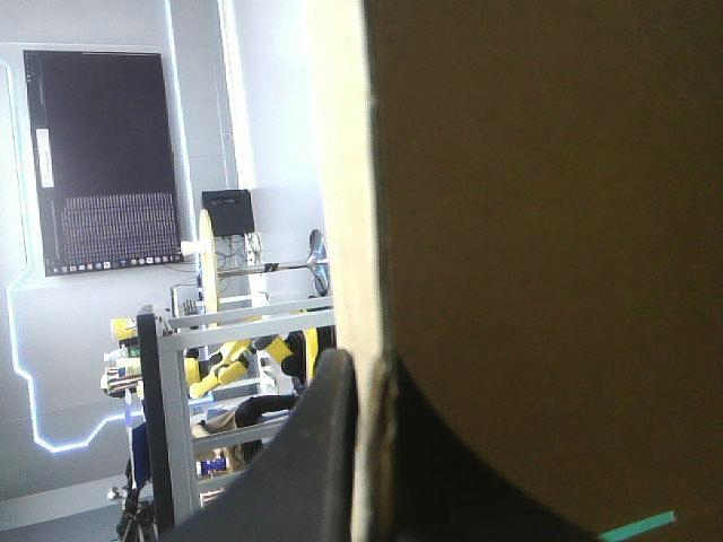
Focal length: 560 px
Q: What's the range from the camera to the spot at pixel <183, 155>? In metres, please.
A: 4.7 m.
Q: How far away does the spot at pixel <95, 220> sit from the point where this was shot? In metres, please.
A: 4.5 m.
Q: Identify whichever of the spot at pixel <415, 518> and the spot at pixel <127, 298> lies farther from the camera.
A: The spot at pixel <127, 298>.
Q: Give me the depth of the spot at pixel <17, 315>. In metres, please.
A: 4.3 m.
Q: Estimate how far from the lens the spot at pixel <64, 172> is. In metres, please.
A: 4.4 m.
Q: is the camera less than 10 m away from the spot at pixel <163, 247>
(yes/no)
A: Yes.
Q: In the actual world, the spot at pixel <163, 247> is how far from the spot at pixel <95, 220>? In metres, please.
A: 0.6 m.
